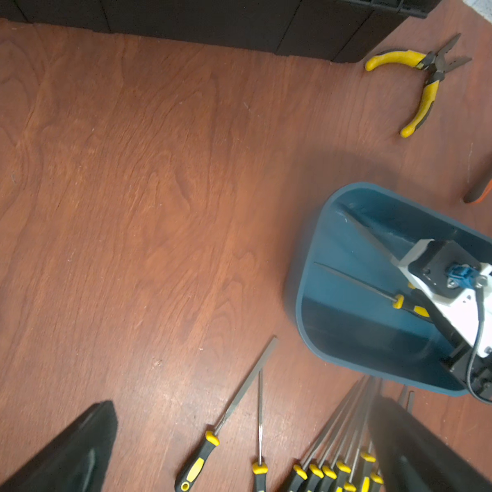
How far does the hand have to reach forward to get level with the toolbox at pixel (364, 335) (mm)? 195
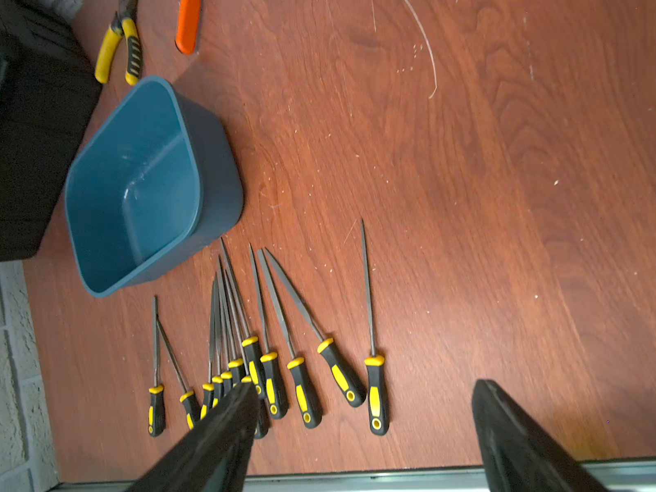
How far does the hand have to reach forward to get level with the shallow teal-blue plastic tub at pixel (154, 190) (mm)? 295
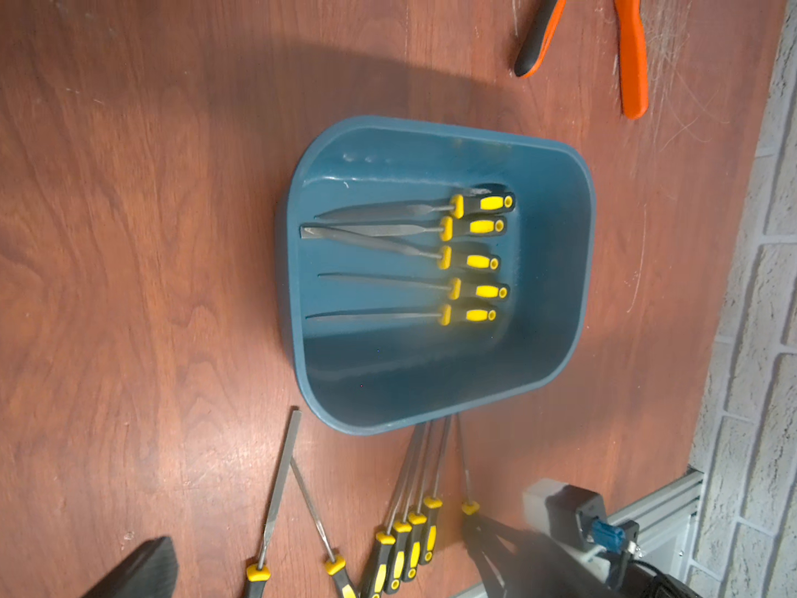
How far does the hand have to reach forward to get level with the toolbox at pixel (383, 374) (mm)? 185
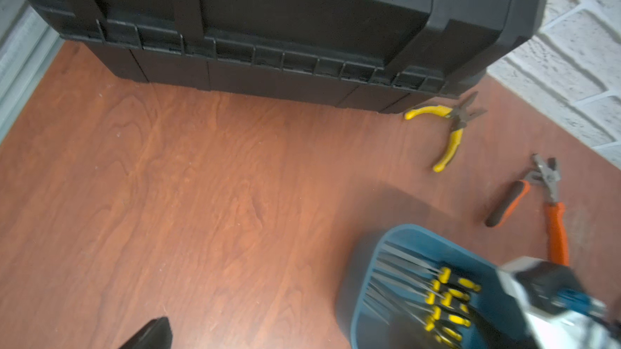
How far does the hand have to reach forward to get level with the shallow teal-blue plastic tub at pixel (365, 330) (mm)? 144
